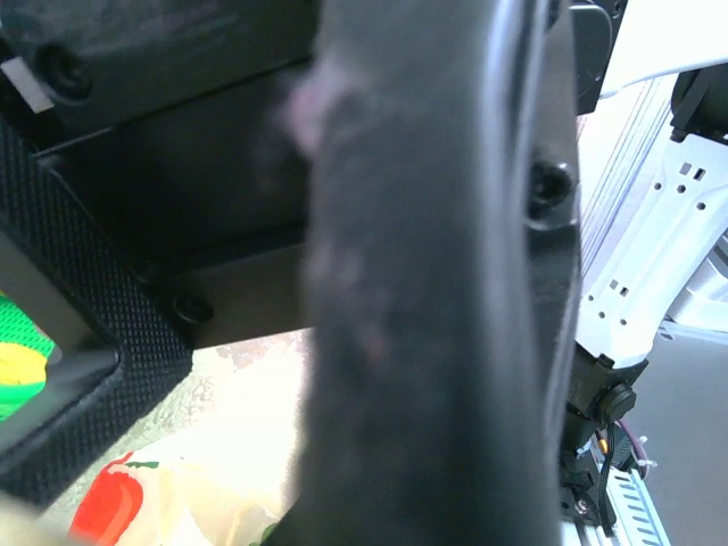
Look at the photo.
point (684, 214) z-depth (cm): 33.2
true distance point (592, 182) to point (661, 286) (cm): 34.9
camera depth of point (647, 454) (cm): 50.8
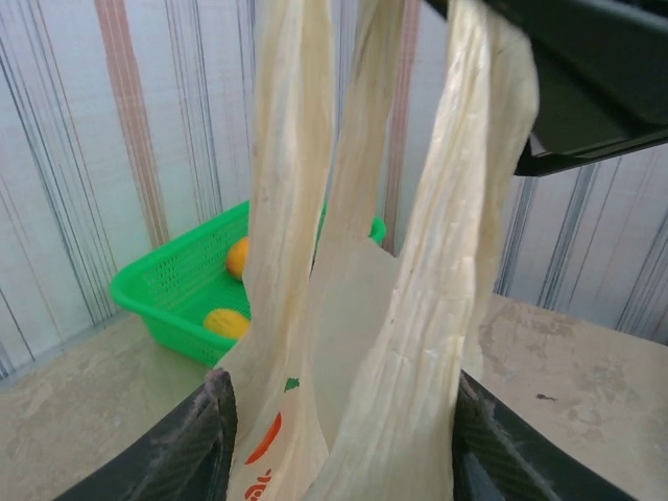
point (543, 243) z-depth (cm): 65.1
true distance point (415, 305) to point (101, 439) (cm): 46.9
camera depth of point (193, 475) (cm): 7.2
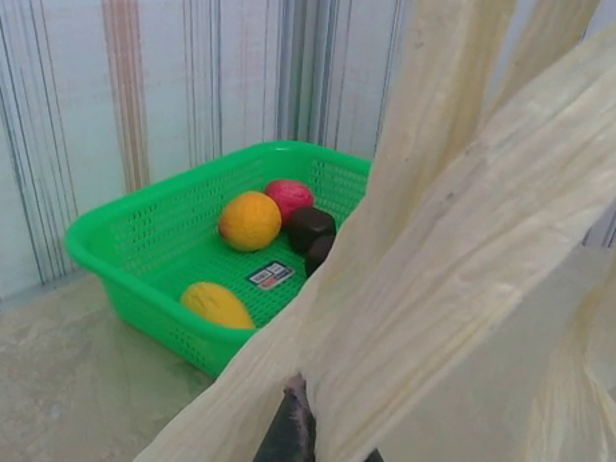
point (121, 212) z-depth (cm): 54.3
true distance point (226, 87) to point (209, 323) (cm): 42.0
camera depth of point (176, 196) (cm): 59.8
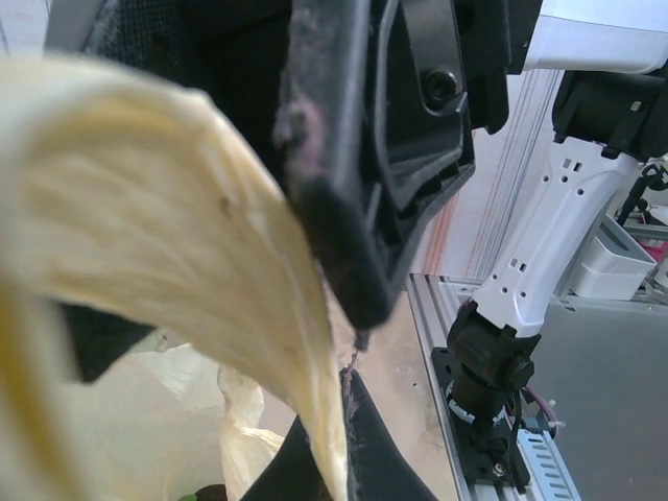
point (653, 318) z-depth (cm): 73.7
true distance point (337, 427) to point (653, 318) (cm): 89.6
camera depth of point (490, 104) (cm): 11.0
